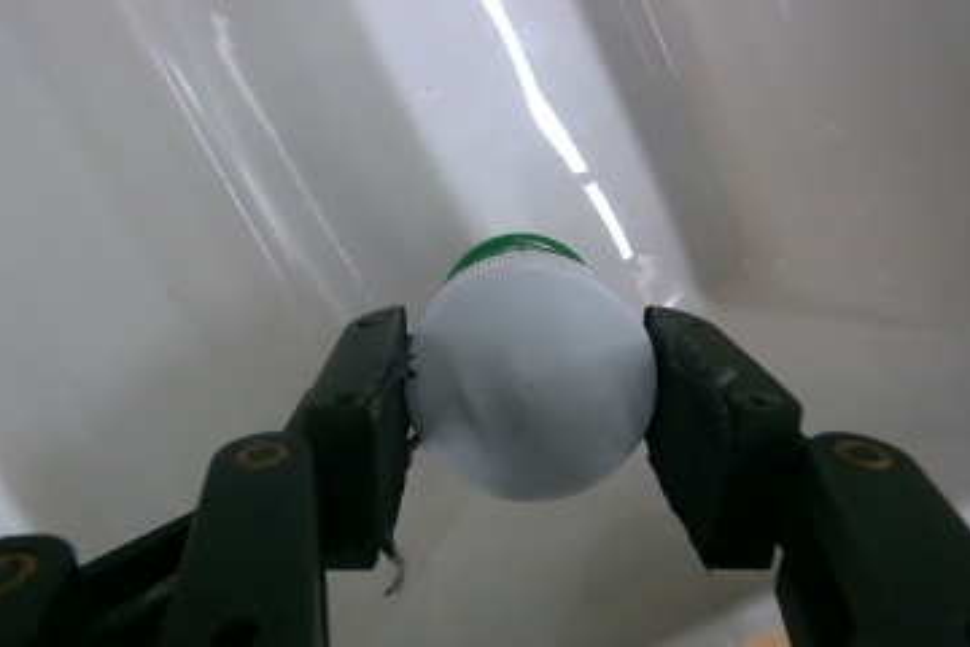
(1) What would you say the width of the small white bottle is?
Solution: 0.039 metres
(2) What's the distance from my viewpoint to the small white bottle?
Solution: It's roughly 0.091 metres from the lens.
